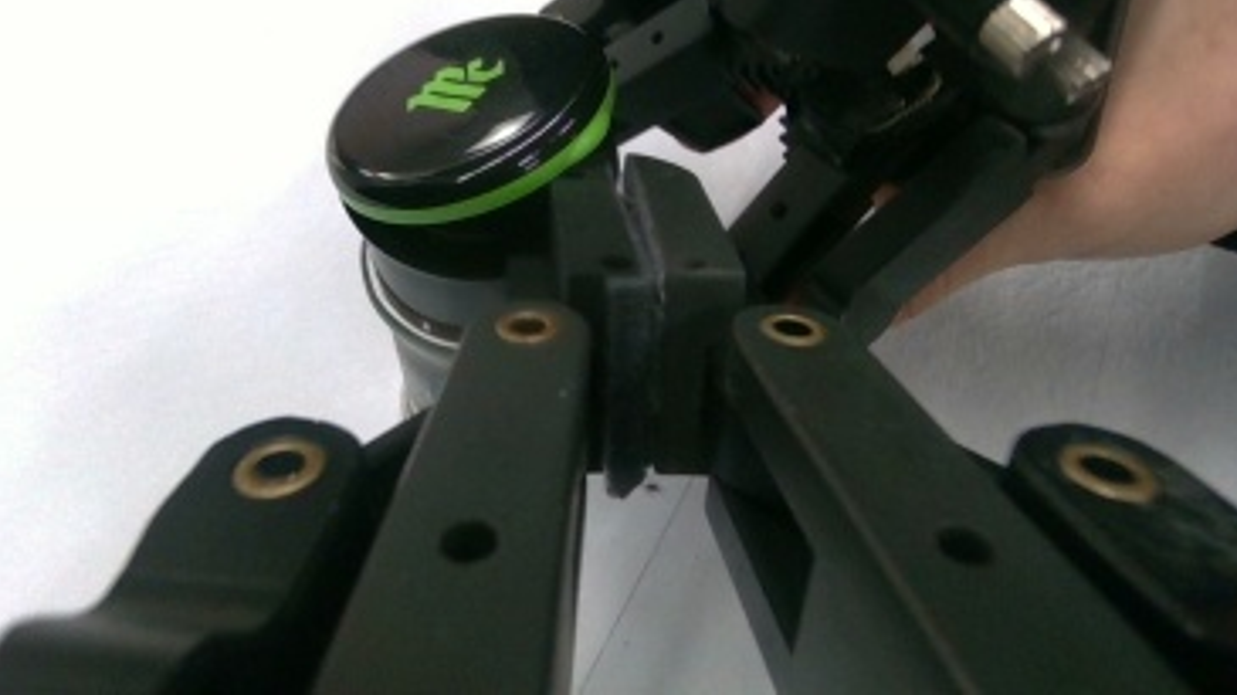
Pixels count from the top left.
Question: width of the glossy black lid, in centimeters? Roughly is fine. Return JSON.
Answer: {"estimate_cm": 4}

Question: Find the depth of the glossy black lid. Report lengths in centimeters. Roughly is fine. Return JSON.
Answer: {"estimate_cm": 11}

